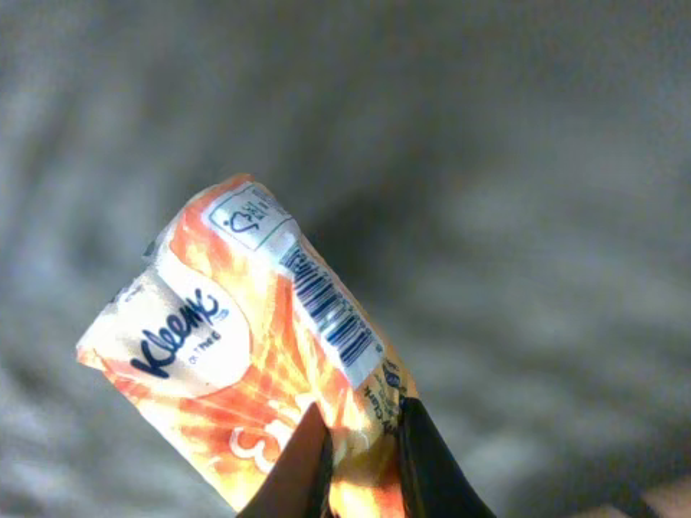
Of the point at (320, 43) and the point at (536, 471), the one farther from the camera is the point at (536, 471).
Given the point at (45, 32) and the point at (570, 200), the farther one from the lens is the point at (570, 200).
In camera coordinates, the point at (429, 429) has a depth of 8.1 centimeters.
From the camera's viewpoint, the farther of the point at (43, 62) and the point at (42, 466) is the point at (42, 466).
